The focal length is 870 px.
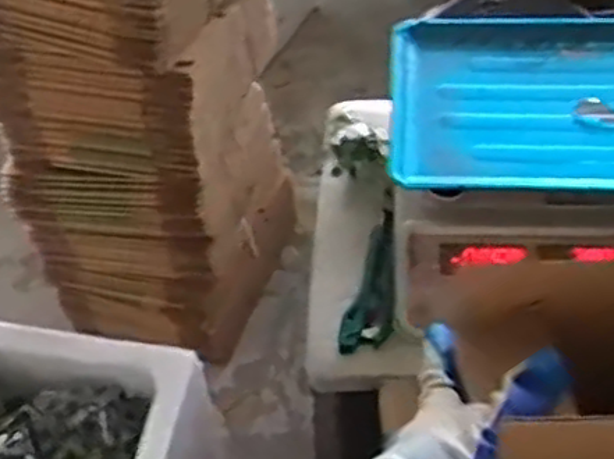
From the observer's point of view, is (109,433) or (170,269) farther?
(170,269)

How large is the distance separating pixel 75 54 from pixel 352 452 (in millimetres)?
480

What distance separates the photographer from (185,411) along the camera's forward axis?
29.57 inches

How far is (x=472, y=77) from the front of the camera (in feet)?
2.830

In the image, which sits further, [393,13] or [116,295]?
[393,13]

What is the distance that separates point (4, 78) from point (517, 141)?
0.511 meters

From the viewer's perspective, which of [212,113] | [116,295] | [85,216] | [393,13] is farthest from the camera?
[393,13]

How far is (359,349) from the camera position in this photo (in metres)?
0.755

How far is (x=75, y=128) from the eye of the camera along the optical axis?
0.903 meters

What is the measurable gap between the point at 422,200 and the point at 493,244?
3.17 inches

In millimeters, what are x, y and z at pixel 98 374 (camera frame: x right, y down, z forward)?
(-185, 128, 774)

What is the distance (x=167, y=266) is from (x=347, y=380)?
34.9cm

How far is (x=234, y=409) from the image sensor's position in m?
1.120

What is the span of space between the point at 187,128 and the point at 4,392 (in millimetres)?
303

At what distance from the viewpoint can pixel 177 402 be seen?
0.746 m

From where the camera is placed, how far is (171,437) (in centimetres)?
73.4

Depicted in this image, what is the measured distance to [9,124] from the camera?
91.8cm

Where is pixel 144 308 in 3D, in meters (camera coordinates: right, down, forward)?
(-0.208, 0.100, 1.115)

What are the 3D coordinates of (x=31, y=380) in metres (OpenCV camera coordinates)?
(-0.250, 0.137, 0.795)

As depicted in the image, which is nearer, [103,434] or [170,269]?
[103,434]

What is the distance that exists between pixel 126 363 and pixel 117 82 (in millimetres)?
276

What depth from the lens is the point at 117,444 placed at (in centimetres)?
74.0

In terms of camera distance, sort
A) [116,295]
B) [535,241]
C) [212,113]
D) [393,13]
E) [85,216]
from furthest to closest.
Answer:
1. [393,13]
2. [116,295]
3. [85,216]
4. [212,113]
5. [535,241]
